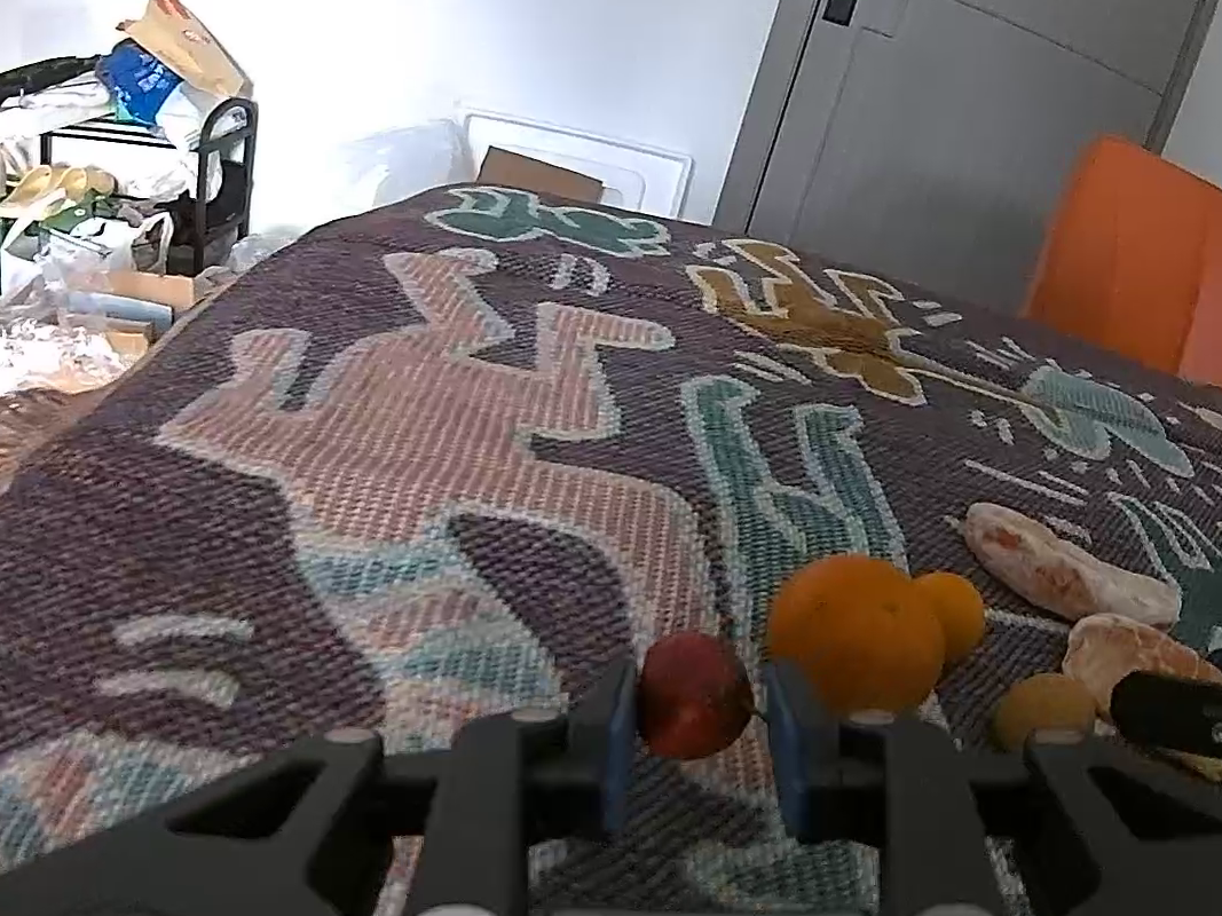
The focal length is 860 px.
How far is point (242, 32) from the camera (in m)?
1.403
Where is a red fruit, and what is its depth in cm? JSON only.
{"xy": [694, 686], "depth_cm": 13.5}
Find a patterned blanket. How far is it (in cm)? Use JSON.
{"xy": [478, 443], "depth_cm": 24.7}
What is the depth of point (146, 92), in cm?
122.8
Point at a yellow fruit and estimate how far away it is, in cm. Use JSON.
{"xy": [968, 620], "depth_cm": 21.6}
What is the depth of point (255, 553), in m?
0.184
